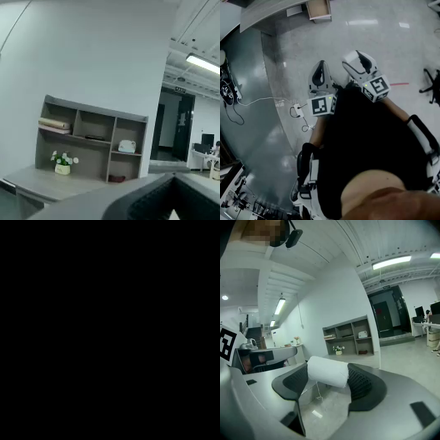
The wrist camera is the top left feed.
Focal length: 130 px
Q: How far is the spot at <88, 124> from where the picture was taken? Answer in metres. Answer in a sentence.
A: The distance from the camera to the spot at <88, 124> is 1.151 metres.
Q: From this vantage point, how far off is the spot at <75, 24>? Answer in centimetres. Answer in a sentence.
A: The spot at <75, 24> appears at a camera distance of 129.1 centimetres.
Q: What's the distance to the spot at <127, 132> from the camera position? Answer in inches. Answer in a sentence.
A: Looking through the camera, the spot at <127, 132> is about 43.5 inches away.
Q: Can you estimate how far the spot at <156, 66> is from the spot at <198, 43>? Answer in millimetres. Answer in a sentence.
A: The actual distance between the spot at <198, 43> and the spot at <156, 66> is close to 1429 millimetres.
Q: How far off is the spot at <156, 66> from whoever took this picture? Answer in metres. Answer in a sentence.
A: Looking through the camera, the spot at <156, 66> is about 1.167 metres away.
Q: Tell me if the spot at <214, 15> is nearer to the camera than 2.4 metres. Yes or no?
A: Yes
